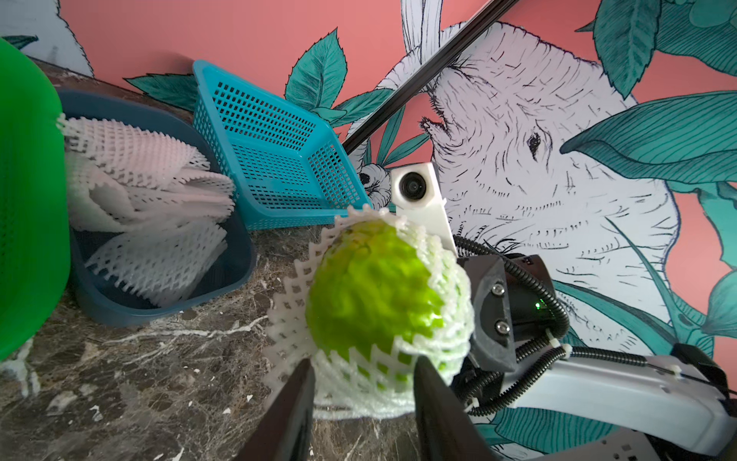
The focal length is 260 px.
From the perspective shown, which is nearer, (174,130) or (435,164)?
(174,130)

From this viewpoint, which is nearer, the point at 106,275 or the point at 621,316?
the point at 106,275

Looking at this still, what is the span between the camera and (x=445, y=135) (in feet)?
2.357

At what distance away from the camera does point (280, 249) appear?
0.475 metres

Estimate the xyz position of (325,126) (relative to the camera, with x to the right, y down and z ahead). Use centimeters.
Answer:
(-9.2, -22.9, 65.1)

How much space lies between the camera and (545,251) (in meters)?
0.599

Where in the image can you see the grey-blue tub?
(159,307)

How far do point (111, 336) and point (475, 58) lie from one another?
0.857 meters

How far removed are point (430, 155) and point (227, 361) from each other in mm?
654

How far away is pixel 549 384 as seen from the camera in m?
0.256

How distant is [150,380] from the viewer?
0.254 m

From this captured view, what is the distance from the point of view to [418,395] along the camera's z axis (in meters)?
0.085

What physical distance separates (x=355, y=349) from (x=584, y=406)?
29.4cm

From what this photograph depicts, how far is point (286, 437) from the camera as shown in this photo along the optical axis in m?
0.065

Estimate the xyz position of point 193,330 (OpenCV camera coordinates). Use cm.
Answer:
(-19.8, 11.7, 30.4)

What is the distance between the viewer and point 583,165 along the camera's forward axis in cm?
56.2

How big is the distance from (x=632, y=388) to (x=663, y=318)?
1.431 feet

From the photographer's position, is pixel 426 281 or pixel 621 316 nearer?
pixel 426 281
